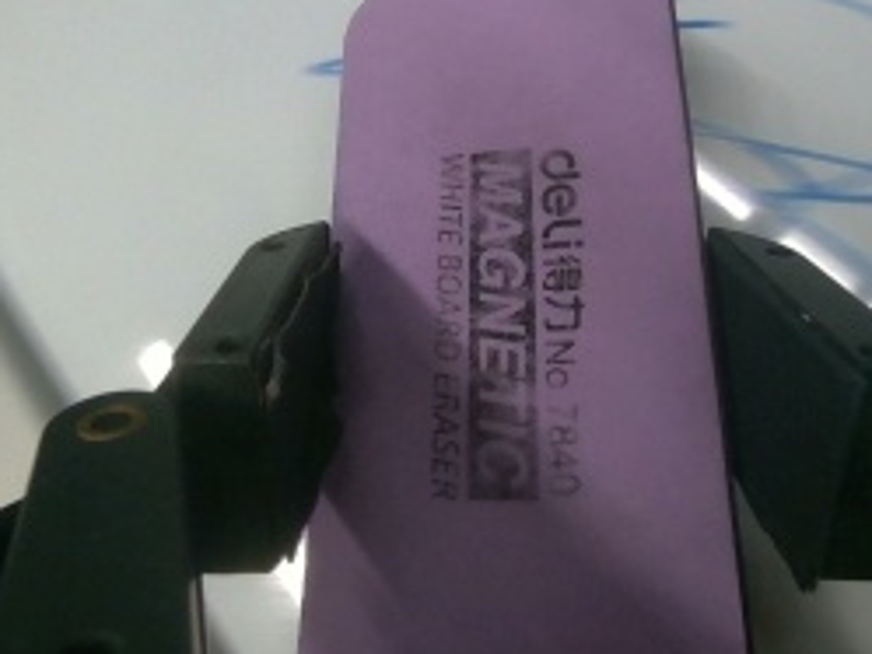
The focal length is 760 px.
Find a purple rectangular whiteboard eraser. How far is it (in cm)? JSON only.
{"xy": [520, 533], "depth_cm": 7.8}
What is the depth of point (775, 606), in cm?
9.7
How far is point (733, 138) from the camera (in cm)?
12.8
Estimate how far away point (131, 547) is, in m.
0.05
